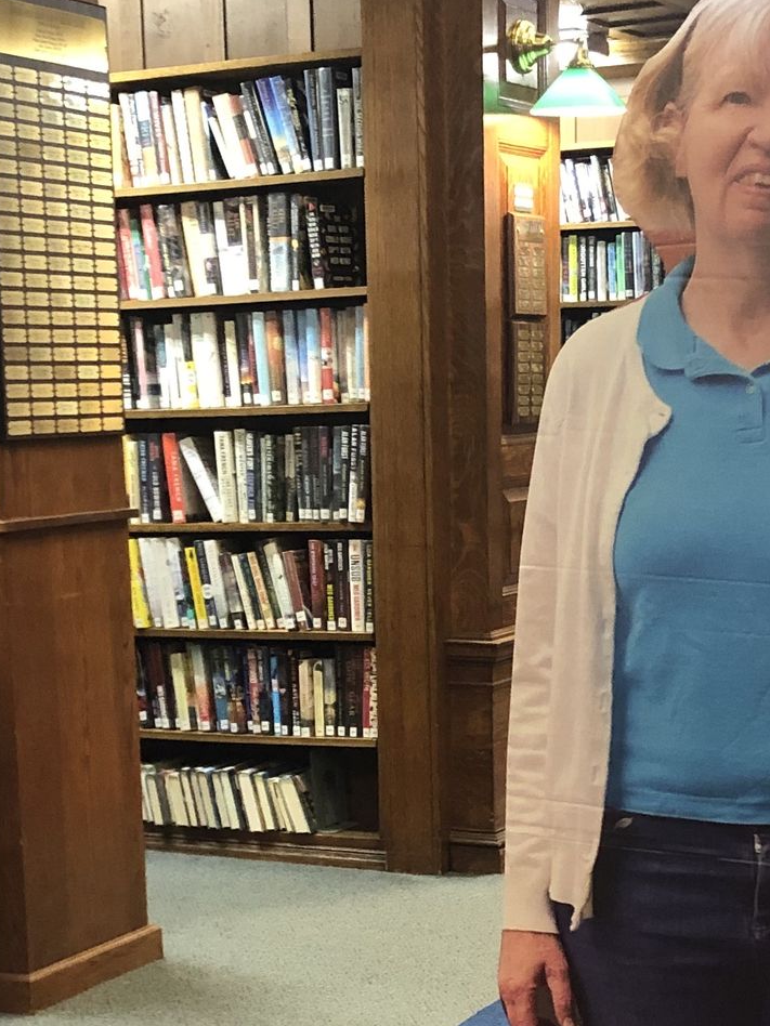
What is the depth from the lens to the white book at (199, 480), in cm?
413.3
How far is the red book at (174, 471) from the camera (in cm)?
416.4
